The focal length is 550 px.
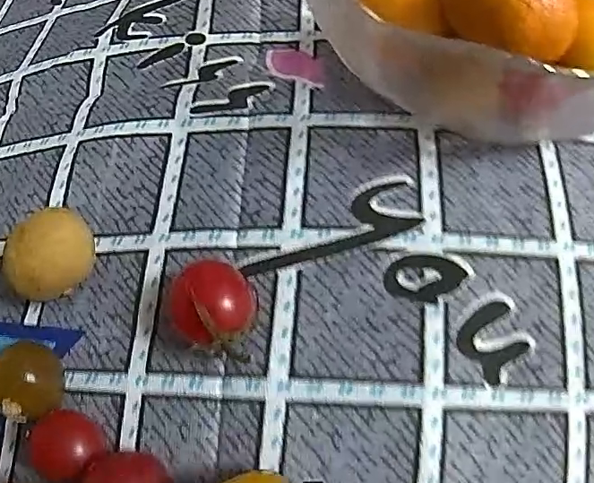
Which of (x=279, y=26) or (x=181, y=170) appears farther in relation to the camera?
(x=279, y=26)

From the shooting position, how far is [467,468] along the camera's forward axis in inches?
4.77

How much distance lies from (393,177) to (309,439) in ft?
0.258

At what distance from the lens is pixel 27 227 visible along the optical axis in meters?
0.141

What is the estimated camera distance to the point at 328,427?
0.425 feet

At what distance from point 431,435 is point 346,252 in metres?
0.054

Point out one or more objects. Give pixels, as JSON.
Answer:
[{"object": "glass bowl", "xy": [440, 84]}]

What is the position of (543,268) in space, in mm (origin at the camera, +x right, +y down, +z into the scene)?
(68, 5, 143)

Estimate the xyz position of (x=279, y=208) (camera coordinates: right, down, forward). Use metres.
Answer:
(-0.005, -0.010, 0.160)

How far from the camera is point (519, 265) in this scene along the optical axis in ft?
0.473

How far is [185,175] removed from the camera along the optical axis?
0.170m

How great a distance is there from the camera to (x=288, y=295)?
0.147m

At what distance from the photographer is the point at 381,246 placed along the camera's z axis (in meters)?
0.151

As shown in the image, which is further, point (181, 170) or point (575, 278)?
point (181, 170)

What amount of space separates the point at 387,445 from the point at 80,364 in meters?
0.088

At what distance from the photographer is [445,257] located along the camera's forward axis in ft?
0.483

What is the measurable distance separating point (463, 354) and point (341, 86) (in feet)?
0.315
